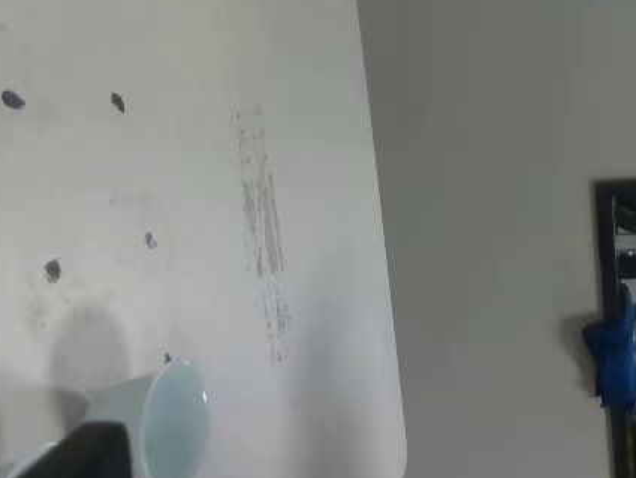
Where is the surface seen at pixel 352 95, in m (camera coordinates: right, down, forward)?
(0.031, -0.132, 0.831)

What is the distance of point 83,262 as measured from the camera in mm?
420

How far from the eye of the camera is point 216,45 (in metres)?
0.57

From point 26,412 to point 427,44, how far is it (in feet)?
1.99

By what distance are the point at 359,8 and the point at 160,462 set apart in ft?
1.96

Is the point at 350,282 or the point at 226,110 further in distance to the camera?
the point at 350,282

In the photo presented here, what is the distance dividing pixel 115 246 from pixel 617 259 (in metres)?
0.55

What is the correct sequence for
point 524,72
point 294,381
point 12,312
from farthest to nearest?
point 524,72, point 294,381, point 12,312

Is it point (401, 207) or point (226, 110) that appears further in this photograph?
point (401, 207)

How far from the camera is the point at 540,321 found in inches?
35.33

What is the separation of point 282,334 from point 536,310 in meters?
0.35

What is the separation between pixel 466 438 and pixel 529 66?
386 mm

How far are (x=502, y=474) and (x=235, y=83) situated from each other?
1.813ft

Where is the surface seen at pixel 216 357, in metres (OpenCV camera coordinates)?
(-0.059, 0.069, 0.539)

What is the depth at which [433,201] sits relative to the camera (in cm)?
90.2

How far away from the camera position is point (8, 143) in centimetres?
37.7

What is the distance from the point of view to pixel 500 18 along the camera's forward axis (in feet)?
2.80

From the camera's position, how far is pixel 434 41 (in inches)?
34.41

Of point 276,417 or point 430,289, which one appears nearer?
point 276,417

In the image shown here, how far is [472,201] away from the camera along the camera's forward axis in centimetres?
89.1

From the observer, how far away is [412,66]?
2.905 ft

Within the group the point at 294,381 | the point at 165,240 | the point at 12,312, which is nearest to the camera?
the point at 12,312

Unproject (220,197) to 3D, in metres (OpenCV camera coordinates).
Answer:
(-0.059, -0.026, 0.558)
